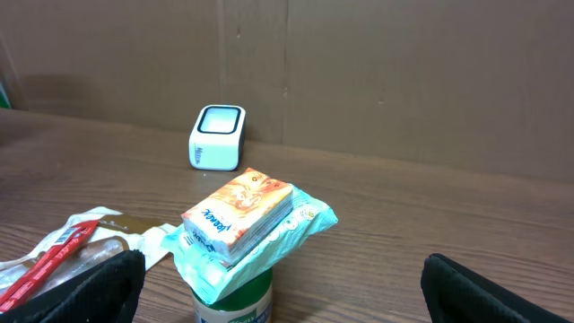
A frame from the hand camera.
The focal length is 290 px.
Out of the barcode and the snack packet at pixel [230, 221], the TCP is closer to the snack packet.
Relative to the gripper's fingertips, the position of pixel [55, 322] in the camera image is lower.
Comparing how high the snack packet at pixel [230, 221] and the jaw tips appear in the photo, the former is higher.
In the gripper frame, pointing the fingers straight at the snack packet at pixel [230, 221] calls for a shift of 3.9 cm left and 5.3 cm down.
